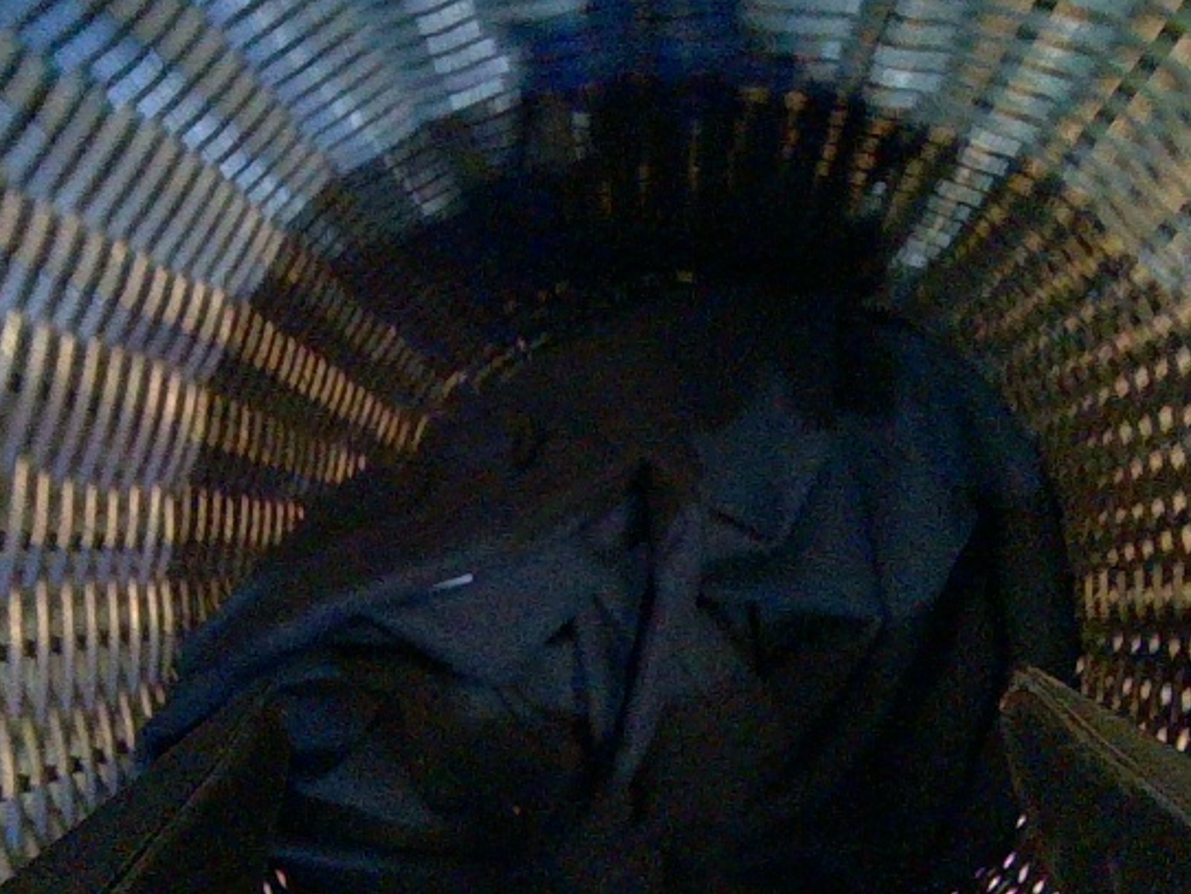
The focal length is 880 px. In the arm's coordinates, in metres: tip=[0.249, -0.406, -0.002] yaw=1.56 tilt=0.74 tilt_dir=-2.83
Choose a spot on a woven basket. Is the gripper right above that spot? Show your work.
Woven basket: pixel (47, 403)
Going straight down, the gripper lands at: (737, 667)
Error right in the picture: about -0.197 m
Error up in the picture: about 0.076 m
Picture right, in the arm's axes = (cos(yaw), sin(yaw)) = (cos(1.56), sin(1.56)) = (0.011, 1.000)
Picture up, in the arm's axes = (-sin(yaw), cos(yaw)) = (-1.000, 0.011)
Move = error right * picture right + error up * picture up = -0.197 * (0.011, 1.000) + 0.076 * (-1.000, 0.011) = (-0.078, -0.196) m
Target = tip + move = (0.249, -0.406) + (-0.078, -0.196) = (0.171, -0.602) m
Length of the move = sqrt((-0.078)^2 + (-0.196)^2) = 0.211 m
Lined up (within 0.02 m)? 0.211 >= 0.02, so no
